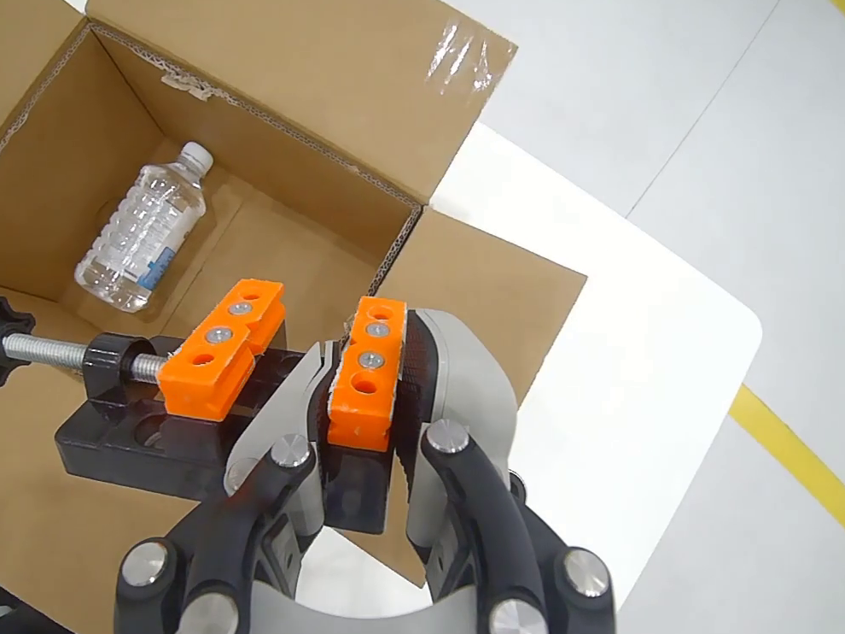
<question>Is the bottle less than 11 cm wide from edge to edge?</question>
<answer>yep</answer>
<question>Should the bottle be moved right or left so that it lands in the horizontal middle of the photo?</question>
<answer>right</answer>
